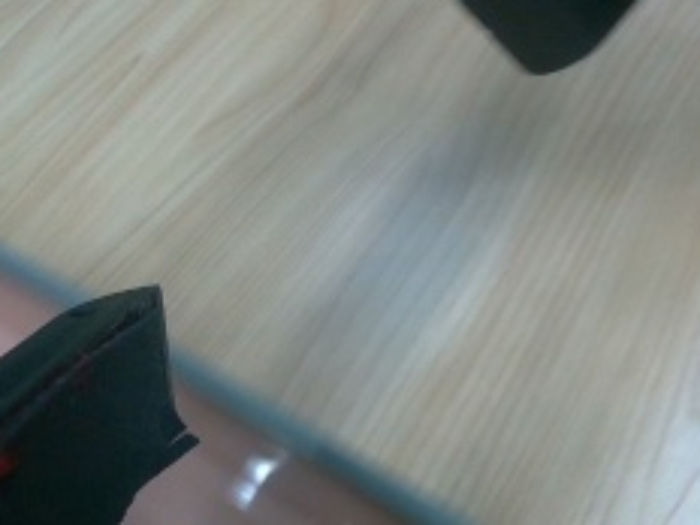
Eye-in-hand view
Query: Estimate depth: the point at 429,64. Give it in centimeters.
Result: Estimated at 29.9 centimeters.
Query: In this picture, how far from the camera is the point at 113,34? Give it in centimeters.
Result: Estimated at 33.7 centimeters.
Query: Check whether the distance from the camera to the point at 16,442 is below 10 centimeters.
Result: Yes
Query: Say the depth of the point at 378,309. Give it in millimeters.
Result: 238 millimeters, roughly.
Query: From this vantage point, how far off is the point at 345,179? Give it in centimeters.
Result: Maybe 27.1 centimeters.
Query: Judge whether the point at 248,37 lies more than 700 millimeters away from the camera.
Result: No
